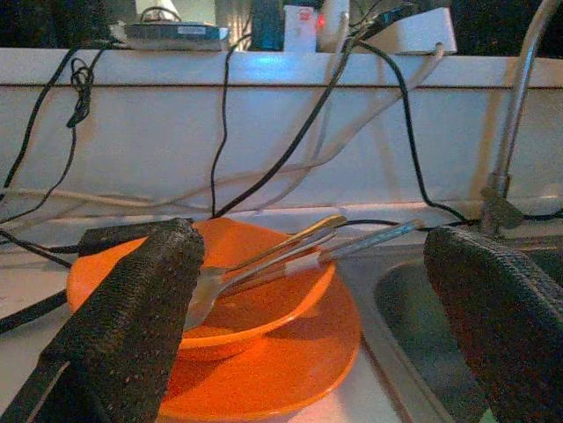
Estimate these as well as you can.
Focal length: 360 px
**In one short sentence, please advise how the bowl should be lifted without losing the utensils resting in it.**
Grip the bowl firmly by its rim and keep it level while raising it slowly.

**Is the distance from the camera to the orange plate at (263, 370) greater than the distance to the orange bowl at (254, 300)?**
no

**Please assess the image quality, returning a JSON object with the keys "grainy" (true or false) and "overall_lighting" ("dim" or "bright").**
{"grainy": true, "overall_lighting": "dim"}

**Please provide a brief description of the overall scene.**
An orange bowl holding several utensils rests on an orange plate beside a metal sink with a faucet. Numerous black and white cables hang in front of a pale wall, beneath a ledge on which electronic devices are placed. Two dark, textured gripper fingers extend into the view from either side.

